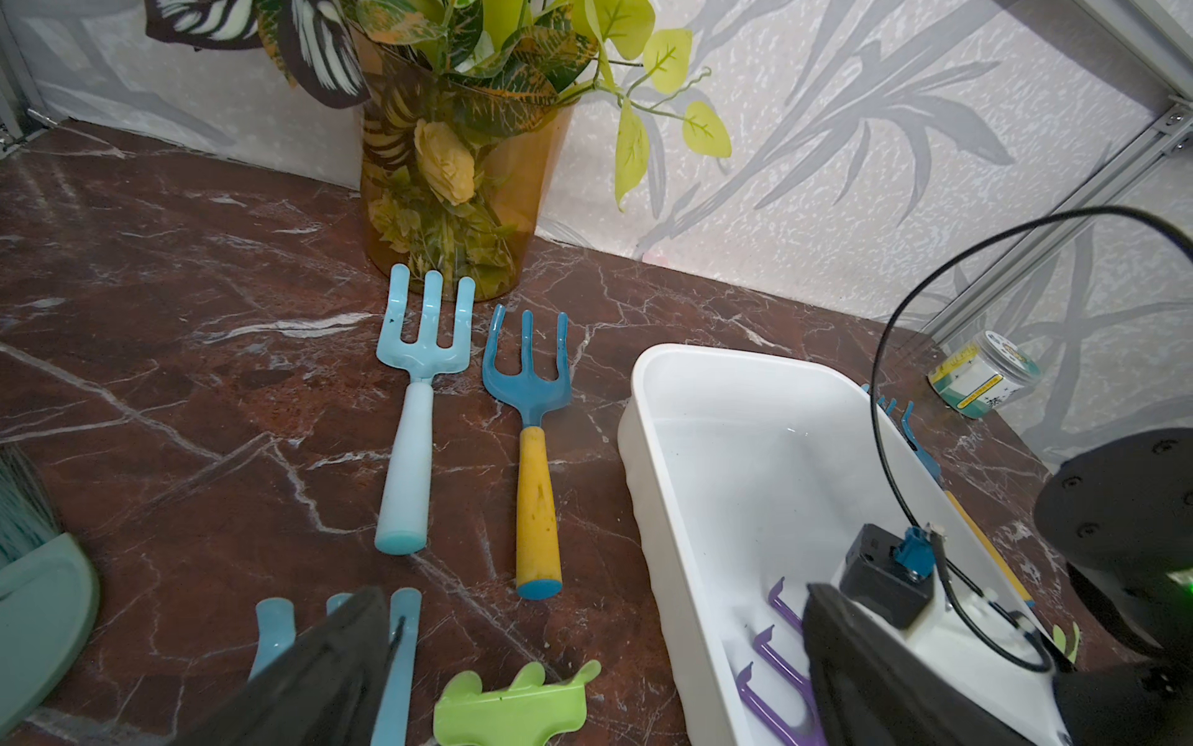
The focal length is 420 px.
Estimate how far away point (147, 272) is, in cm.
28.3
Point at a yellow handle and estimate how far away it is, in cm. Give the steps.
Location: (540, 576)
Edges: (538, 427), (538, 599)
Span in the image = 599 - 427 = 172 px
Actual span ~ 10.2 cm
Depth = focal length * actual span / span in the image = 420 * 10.2 / 172 = 24.9 cm
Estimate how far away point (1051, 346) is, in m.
0.639
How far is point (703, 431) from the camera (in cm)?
37.0
